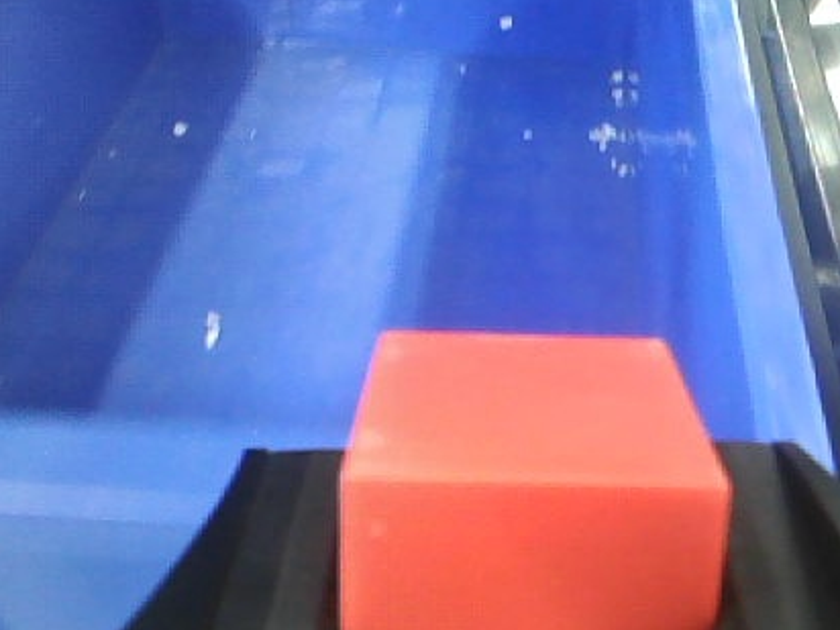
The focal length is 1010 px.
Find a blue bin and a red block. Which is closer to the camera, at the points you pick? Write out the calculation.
Blue bin: pixel (253, 80), depth ≈ 64.7 cm
Red block: pixel (539, 490), depth ≈ 8.3 cm
Compare the depths: 8.3 < 64.7
Closer: red block
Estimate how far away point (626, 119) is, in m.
0.626
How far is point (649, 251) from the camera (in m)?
0.525
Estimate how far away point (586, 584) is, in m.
0.085
